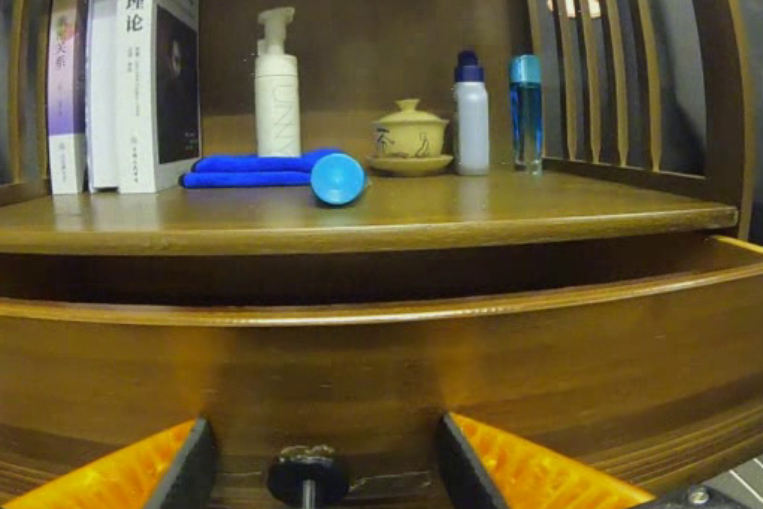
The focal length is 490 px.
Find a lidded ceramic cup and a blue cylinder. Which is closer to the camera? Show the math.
Lidded ceramic cup: at (411, 136), depth ≈ 45.2 cm
Blue cylinder: at (336, 178), depth ≈ 28.4 cm
Comparison: 28.4 < 45.2
Closer to the camera: blue cylinder
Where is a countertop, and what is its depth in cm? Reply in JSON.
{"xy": [547, 217], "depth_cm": 23.5}
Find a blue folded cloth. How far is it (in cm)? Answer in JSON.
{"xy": [250, 172], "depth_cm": 42.6}
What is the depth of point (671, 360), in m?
0.142
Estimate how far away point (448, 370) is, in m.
0.142
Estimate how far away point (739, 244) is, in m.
0.208
